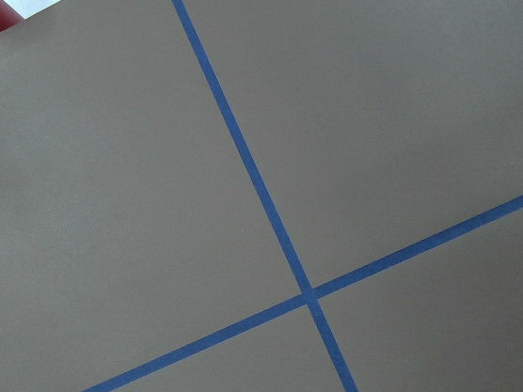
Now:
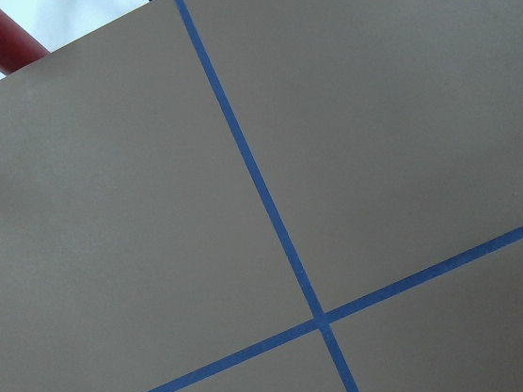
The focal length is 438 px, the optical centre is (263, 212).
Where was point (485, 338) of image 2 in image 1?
[478, 313]
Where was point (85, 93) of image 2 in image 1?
[61, 61]
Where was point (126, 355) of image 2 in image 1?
[108, 334]
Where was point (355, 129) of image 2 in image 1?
[345, 97]
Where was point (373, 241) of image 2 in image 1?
[364, 213]
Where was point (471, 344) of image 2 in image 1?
[464, 319]
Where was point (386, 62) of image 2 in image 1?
[378, 26]
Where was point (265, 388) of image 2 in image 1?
[252, 366]
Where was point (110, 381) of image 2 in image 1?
[91, 360]
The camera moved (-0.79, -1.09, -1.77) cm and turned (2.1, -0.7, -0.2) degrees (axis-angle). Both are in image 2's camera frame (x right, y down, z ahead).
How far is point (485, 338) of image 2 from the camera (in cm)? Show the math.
In image 1: (478, 313)
Lens distortion: small
With the camera's turn undone = (478, 313) rotated by (-2.1, 0.7, 0.2) degrees = (486, 332)
Parallax in y = 332 - 338 = -6 px, too small to triangulate
Depth by eye ~ 37.4 cm
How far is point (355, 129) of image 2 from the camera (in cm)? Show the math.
In image 1: (345, 97)
Lens distortion: small
With the camera's turn undone = (345, 97) rotated by (-2.1, 0.7, 0.2) degrees = (350, 114)
Parallax in y = 114 - 129 = -15 px
Pixels from centre = 114 - 212 = -98 px
Depth = (focal length * move down - pixels from centre * move ahead) / parallax = (438 * (-1.09) - (-98) * (-1.77)) / (-15) = (-477.42 - 173.46) / (-15) = -650.88 / (-15) = 43.4 cm
